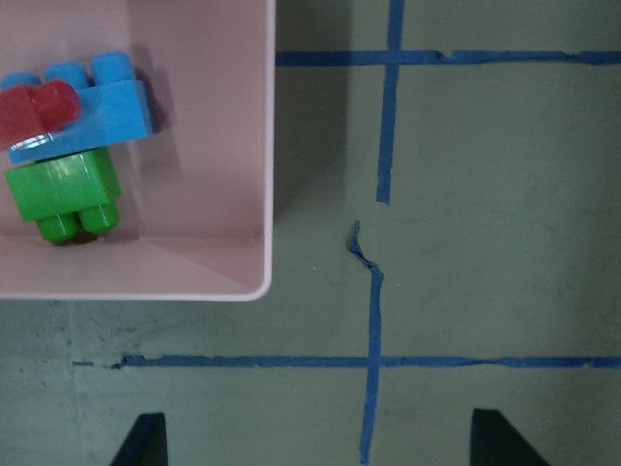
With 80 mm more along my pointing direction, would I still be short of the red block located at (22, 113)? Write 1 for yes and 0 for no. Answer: 1
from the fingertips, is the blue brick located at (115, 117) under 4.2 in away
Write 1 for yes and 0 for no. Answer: 0
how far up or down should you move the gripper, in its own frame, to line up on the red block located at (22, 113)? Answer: 120 mm up.
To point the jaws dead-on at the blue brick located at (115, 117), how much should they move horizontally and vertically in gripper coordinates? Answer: 119 mm left, 120 mm up.
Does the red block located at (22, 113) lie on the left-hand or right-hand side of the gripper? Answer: Left.
